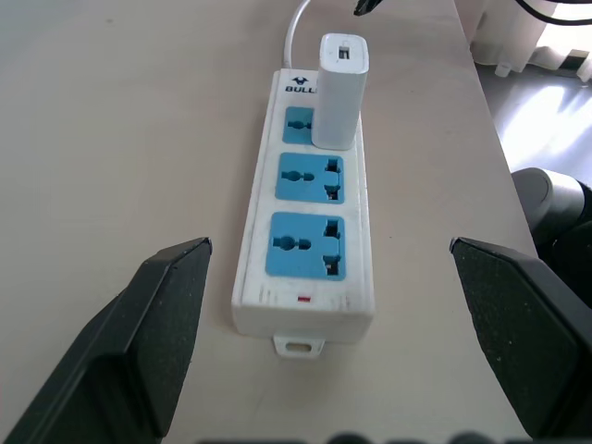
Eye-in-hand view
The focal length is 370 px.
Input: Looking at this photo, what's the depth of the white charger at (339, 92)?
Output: 16.9 centimeters
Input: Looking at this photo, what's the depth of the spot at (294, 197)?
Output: 17.3 centimeters
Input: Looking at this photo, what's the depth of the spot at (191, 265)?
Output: 8.8 centimeters
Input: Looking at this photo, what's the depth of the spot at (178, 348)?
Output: 7.7 centimeters
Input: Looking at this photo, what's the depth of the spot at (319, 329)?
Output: 15.4 centimeters
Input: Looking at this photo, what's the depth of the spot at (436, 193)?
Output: 23.1 centimeters
